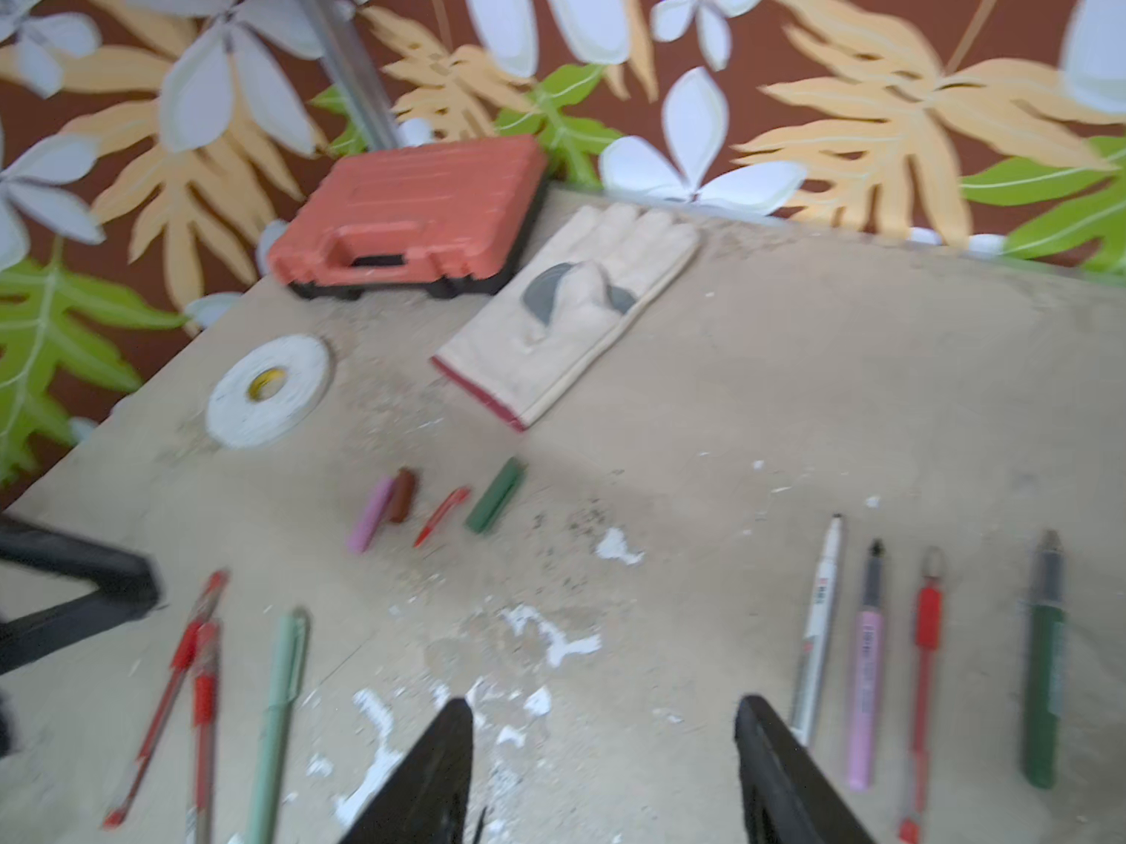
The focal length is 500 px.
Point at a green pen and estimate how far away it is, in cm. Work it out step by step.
Pixel: (1048, 613)
Opposite edges: (1037, 787), (1055, 532)
Size in pixels = sqrt((1055 - 1037)^2 + (787 - 532)^2) = 256 px
True size ≈ 12.6 cm
Depth = focal length * true size / size in pixels = 500 * 12.6 / 256 = 24.6 cm
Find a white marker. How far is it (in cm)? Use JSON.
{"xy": [825, 579], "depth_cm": 28.6}
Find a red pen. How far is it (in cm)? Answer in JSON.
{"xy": [212, 591], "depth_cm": 37.6}
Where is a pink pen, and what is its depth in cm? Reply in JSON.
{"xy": [870, 616], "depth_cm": 27.0}
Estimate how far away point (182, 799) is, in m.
0.306
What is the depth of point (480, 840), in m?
0.263
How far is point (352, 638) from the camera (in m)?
0.337
